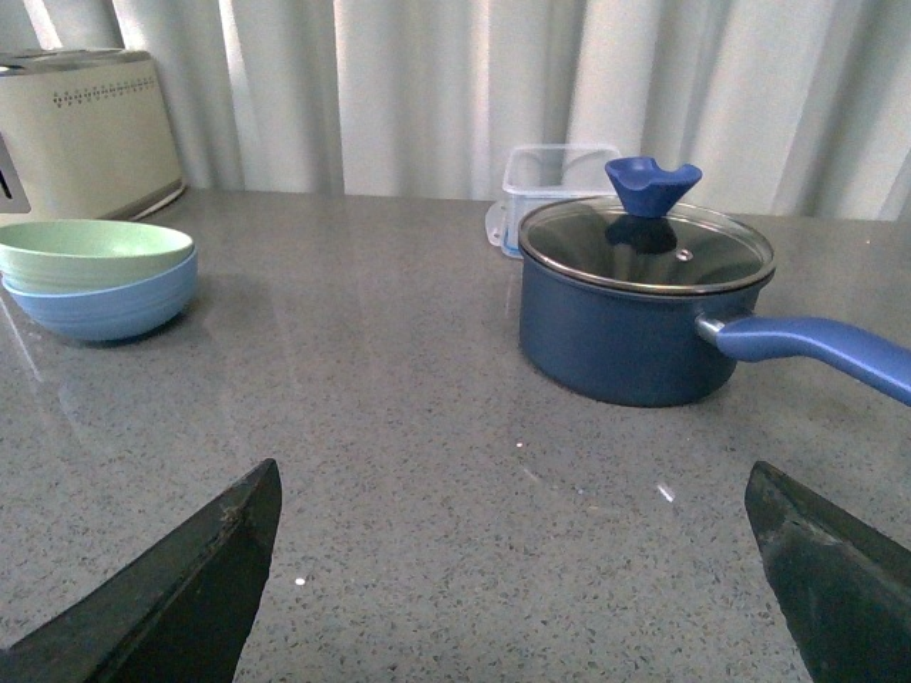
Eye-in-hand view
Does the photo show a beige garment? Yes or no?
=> No
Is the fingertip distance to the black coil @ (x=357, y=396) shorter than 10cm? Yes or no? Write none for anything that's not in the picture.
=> none
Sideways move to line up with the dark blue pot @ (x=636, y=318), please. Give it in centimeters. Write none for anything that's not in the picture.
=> right by 9.9
